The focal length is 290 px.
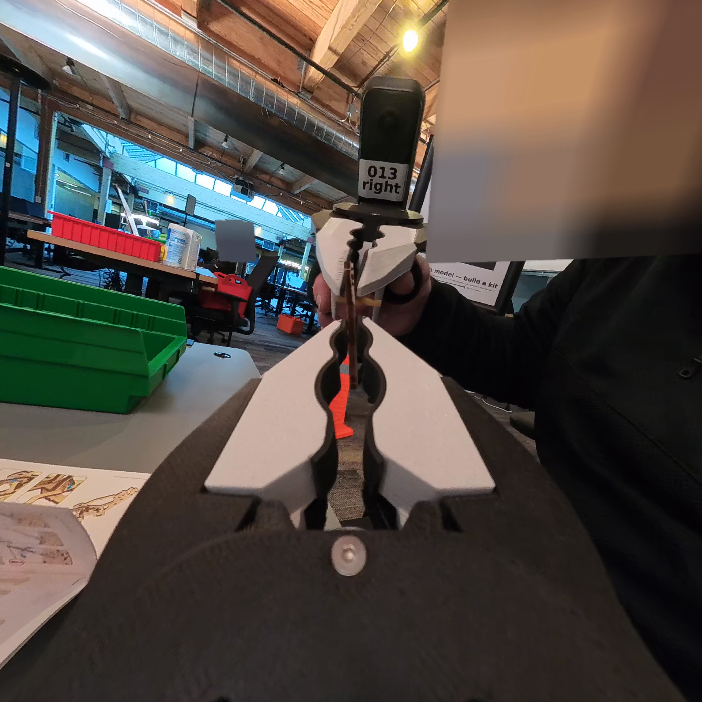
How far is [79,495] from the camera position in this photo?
21.5 cm

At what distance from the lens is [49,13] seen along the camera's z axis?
269.0 cm

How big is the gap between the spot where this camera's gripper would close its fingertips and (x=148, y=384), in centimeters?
28.4

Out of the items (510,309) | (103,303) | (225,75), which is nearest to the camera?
(103,303)

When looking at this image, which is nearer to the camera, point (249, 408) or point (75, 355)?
point (249, 408)

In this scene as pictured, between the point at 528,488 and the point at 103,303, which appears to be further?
the point at 103,303

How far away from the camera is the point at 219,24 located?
3.07 metres

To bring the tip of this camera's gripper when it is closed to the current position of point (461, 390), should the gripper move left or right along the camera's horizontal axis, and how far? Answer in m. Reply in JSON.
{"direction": "right", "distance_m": 0.034}

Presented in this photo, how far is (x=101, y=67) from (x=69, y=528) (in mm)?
4819

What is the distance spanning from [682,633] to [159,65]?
4.85 meters

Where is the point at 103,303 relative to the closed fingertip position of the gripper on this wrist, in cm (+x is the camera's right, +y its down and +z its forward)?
(-38.3, -5.8, 30.4)

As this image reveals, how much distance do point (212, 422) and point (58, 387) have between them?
1.122 feet

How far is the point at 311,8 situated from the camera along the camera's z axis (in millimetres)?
2840

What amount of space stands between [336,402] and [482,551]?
1.88 meters

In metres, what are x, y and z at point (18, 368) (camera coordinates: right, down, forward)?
(-0.321, 0.016, 0.284)

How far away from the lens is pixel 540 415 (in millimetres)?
301

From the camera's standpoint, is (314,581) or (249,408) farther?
(249,408)

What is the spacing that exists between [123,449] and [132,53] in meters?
4.60

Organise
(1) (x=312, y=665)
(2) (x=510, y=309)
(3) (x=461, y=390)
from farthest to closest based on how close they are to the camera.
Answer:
1. (2) (x=510, y=309)
2. (3) (x=461, y=390)
3. (1) (x=312, y=665)

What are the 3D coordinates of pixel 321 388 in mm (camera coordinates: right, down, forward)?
(-10, 12, 95)

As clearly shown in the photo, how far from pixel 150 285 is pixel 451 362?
8.982 ft

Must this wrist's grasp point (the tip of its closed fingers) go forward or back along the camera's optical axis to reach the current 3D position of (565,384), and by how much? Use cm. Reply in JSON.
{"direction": "forward", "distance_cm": 12.4}

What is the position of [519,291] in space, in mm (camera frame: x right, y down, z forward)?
(2373, -832, 4151)

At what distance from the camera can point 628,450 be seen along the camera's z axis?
21.0 centimetres

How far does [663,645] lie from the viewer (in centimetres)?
17.3

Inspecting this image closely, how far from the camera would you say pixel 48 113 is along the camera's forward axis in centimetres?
496.3

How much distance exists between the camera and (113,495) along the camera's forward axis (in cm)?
22.2
